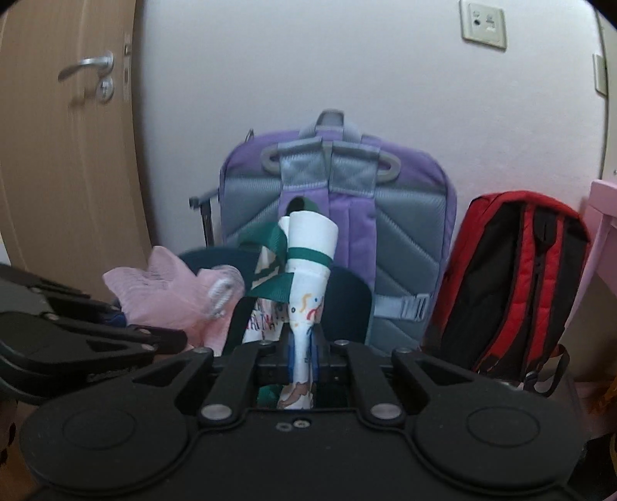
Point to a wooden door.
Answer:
(58, 154)

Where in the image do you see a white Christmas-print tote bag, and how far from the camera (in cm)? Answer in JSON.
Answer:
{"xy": [309, 247], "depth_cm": 13.3}

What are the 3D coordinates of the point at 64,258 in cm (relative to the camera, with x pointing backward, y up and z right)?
(-64.6, 1.3, -72.9)

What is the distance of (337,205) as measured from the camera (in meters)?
0.306

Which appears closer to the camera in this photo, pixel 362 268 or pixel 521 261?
pixel 362 268

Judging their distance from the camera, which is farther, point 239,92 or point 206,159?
point 206,159

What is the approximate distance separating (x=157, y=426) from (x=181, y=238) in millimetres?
711

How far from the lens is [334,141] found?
283 mm

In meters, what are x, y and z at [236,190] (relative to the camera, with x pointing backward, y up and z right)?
(-0.348, 0.092, -0.086)

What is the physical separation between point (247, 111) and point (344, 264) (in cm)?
37.7

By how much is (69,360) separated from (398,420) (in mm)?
104

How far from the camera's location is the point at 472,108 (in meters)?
0.373

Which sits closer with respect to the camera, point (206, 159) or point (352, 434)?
point (352, 434)

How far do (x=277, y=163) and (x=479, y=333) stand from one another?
420 millimetres

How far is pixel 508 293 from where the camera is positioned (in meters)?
0.394

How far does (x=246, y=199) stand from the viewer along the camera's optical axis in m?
0.347

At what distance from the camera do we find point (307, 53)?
41.4 cm

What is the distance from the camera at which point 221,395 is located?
2.46 inches

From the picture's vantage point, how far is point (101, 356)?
88mm
